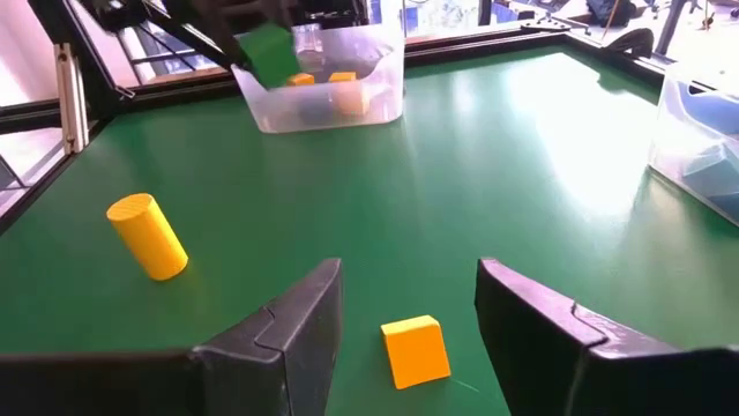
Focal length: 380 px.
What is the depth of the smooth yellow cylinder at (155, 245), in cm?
26.6
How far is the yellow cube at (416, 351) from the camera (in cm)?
19.3
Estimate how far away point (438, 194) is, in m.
0.332
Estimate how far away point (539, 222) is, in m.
0.292
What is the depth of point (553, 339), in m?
0.066
